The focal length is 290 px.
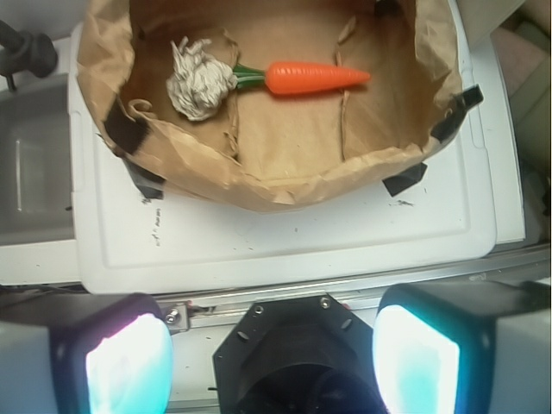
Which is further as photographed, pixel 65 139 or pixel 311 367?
pixel 65 139

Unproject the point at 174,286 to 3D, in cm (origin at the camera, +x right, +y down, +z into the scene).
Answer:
(-8.4, 7.2, 27.0)

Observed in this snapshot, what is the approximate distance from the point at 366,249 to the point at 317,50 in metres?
0.199

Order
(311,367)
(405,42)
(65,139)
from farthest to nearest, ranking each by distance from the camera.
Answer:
(65,139) → (405,42) → (311,367)

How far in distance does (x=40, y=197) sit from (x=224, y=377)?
27.7 cm

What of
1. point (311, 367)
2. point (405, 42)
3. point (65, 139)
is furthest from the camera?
point (65, 139)

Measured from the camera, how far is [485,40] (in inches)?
11.01

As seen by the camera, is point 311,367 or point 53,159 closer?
point 311,367

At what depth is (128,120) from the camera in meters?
0.149

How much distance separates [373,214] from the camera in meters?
0.271

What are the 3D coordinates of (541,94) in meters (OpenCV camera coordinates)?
(0.307, -0.129, 0.273)

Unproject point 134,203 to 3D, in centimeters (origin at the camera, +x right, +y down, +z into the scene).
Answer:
(-12.5, -0.8, 27.5)

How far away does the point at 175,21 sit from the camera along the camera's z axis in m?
0.265

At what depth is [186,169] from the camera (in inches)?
6.13

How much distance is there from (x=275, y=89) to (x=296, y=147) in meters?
0.056

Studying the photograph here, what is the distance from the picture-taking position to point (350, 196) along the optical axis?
0.895ft

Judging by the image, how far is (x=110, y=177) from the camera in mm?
276

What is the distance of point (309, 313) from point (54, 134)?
1.091ft

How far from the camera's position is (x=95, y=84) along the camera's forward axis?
0.162 metres

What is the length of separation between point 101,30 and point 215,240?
18.5 cm

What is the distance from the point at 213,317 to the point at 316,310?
0.095 meters

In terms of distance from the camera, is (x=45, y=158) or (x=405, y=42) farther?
(x=45, y=158)

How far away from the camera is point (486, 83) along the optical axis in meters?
0.277
